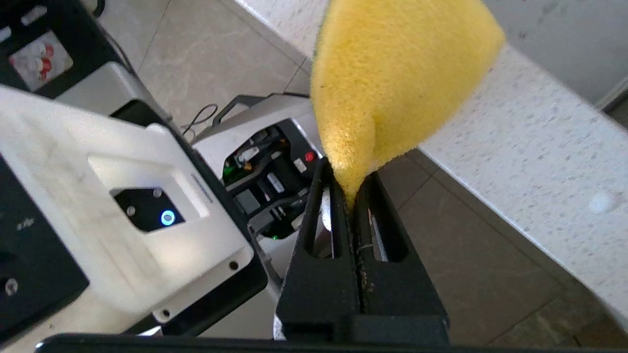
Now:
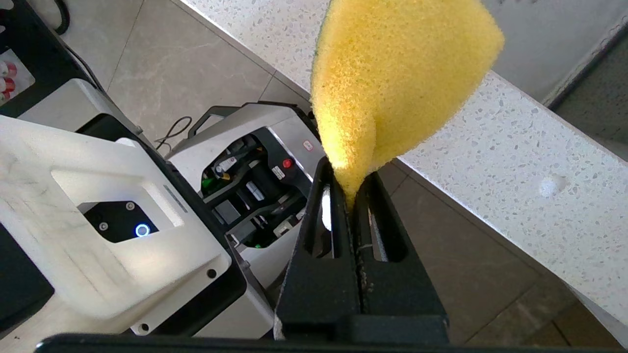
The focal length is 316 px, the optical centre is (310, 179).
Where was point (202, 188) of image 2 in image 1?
[224, 176]
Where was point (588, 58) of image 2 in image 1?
out of view
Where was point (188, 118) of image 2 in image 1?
[214, 106]
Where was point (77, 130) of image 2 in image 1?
[111, 114]
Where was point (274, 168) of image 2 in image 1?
[295, 161]
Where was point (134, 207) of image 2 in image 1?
[161, 194]
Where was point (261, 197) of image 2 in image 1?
[281, 189]
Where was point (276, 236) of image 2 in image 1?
[294, 229]
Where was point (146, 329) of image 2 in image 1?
[167, 315]
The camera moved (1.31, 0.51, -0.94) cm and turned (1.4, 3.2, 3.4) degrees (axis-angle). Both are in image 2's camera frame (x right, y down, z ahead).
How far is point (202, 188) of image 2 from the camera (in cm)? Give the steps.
In image 1: (224, 176)
Lens distortion: small
Without the rotation = (224, 176) rotated by (-1.4, -3.2, -3.4) degrees = (205, 189)
Shift in x = 205 - 202 = 3 px, too small to triangulate
Depth by eye: about 134.1 cm
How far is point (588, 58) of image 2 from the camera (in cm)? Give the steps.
In image 1: out of view, so can't triangulate
Depth by eye: about 39.9 cm
